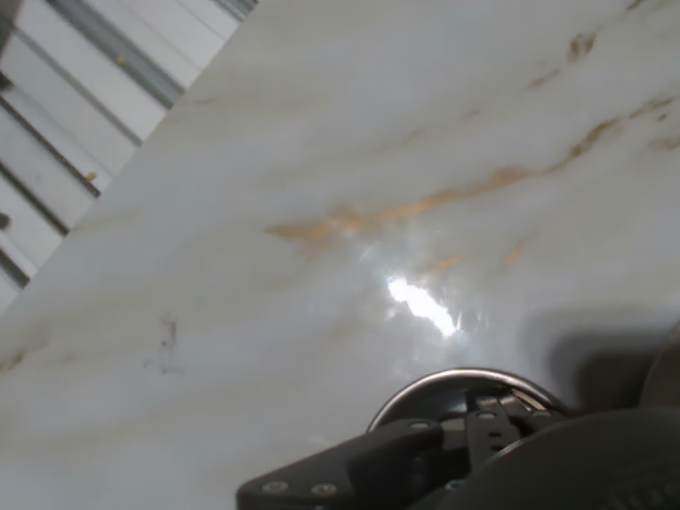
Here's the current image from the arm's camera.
Of the spot at (40, 240) and the spot at (531, 191), the one nearer the lens is the spot at (531, 191).
The photo places the spot at (422, 46) at a depth of 23.7 cm.
The photo places the spot at (615, 347) at a depth of 20.9 cm.
The spot at (455, 191) sits 22.8 cm from the camera.
The Euclidean distance from the spot at (422, 46) to the spot at (455, 191) measures 5.7 cm.
